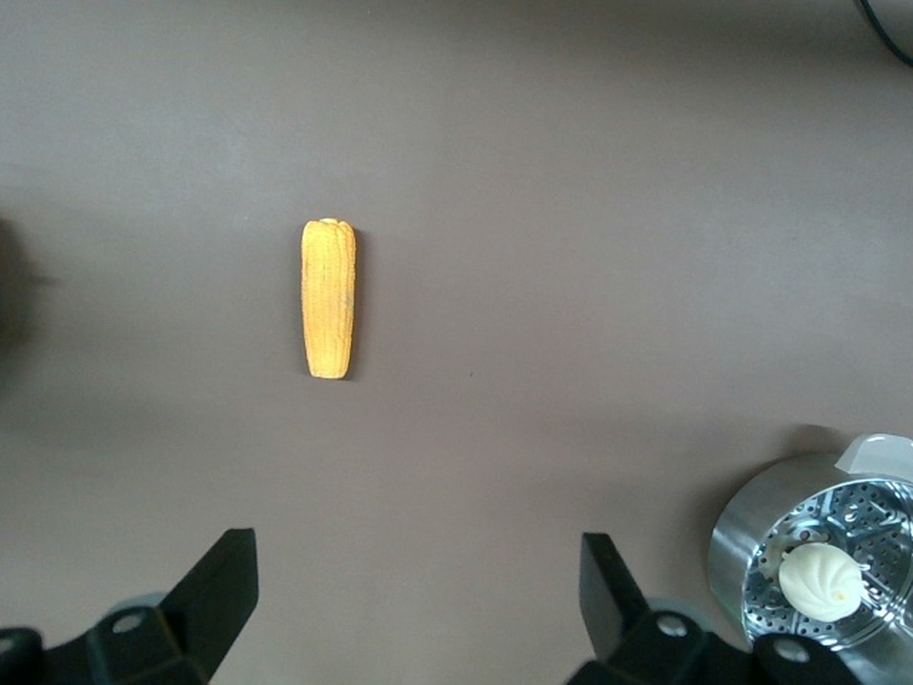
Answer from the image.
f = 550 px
- the corn seen at (328, 239) left-right offset from the fingertips: left by 109 mm
- the corn seen at (328, 239) observed depth: 519 mm
- Cam-frame end effector up/down to face the corn seen at (328, 239): up
